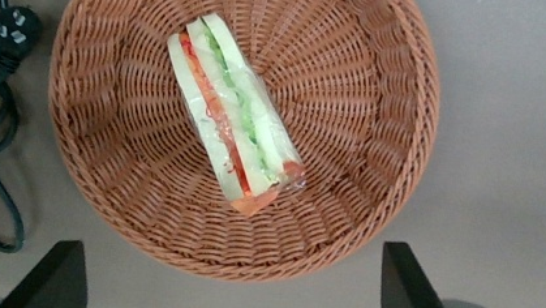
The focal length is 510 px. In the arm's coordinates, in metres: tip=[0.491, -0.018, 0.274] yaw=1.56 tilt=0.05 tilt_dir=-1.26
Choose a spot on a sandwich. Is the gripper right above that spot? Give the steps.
Sandwich: pixel (235, 112)
Spot straight below the gripper: (267, 120)
Error right in the picture ~ -0.022 m
Error up in the picture ~ 0.005 m
Picture right, in the arm's axes = (cos(yaw), sin(yaw)) = (cos(1.56), sin(1.56)) = (0.011, 1.000)
Picture up, in the arm's axes = (-sin(yaw), cos(yaw)) = (-1.000, 0.011)
Move = error right * picture right + error up * picture up = -0.022 * (0.011, 1.000) + 0.005 * (-1.000, 0.011) = (-0.005, -0.022) m
Target = tip + move = (0.491, -0.018) + (-0.005, -0.022) = (0.486, -0.040) m
Distance to move = sqrt((-0.005)**2 + (-0.022)**2) = 0.023 m
Lined up (within 0.02 m)? 0.023 >= 0.02, so no
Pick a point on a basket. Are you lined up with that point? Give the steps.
Basket: pixel (364, 29)
Spot straight below the gripper: (267, 120)
Error right in the picture ~ 0.073 m
Error up in the picture ~ 0.053 m
Picture right, in the arm's axes = (cos(yaw), sin(yaw)) = (cos(1.56), sin(1.56)) = (0.011, 1.000)
Picture up, in the arm's axes = (-sin(yaw), cos(yaw)) = (-1.000, 0.011)
Move = error right * picture right + error up * picture up = 0.073 * (0.011, 1.000) + 0.053 * (-1.000, 0.011) = (-0.052, 0.074) m
Target = tip + move = (0.491, -0.018) + (-0.052, 0.074) = (0.439, 0.056) m
Distance to move = sqrt((-0.052)**2 + 0.074**2) = 0.090 m
Lined up (within 0.02 m)? 0.090 >= 0.02, so no
